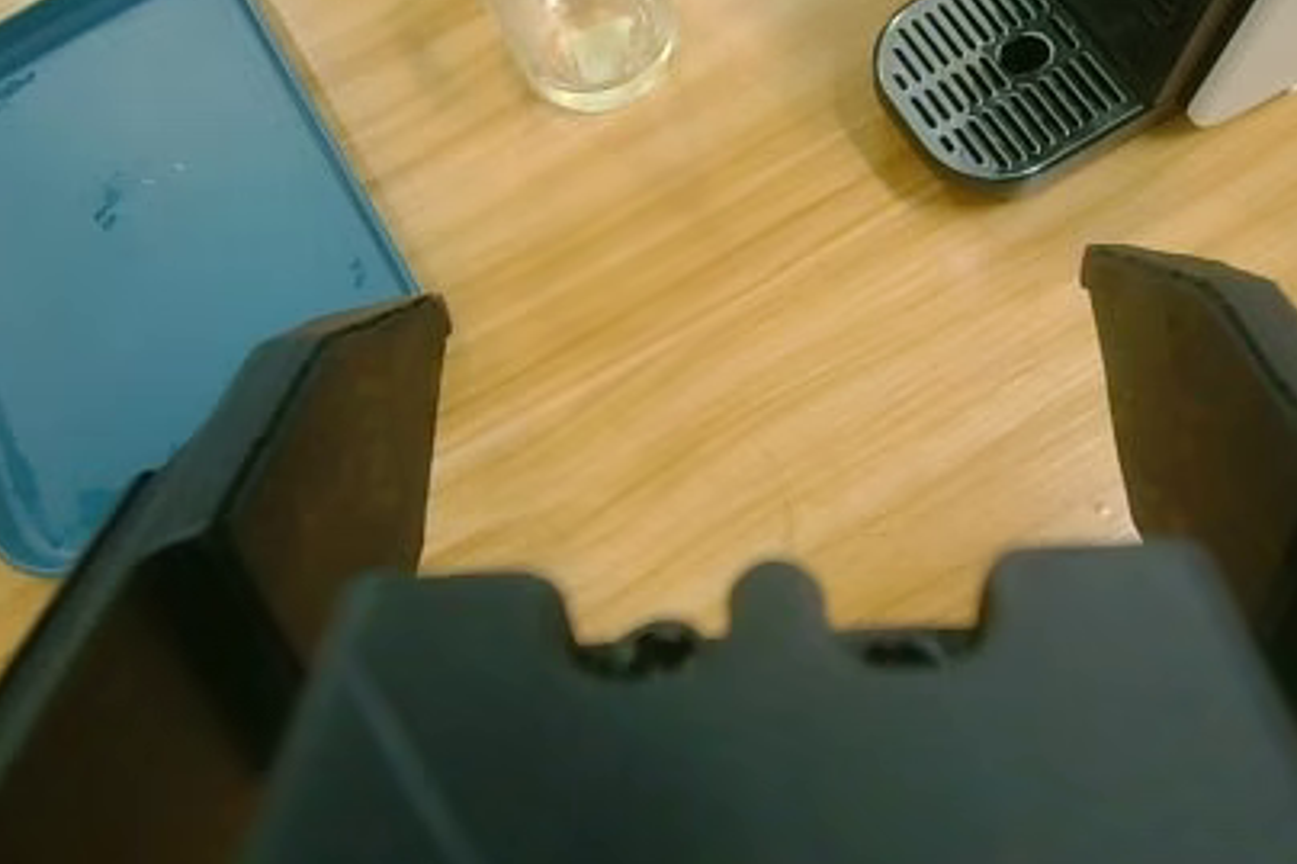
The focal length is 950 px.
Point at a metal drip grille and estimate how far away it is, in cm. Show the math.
Position in the image: (983, 69)
Edges: (919, 140), (1071, 22)
Span in pixels = sqrt((1071 - 919)^2 + (140 - 22)^2) = 192 px
Real span: about 7.2 cm
Depth = focal length * real span / span in pixels = 950 * 7.2 / 192 = 35.6 cm
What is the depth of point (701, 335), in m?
0.348
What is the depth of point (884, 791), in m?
0.046
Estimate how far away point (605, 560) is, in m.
0.326
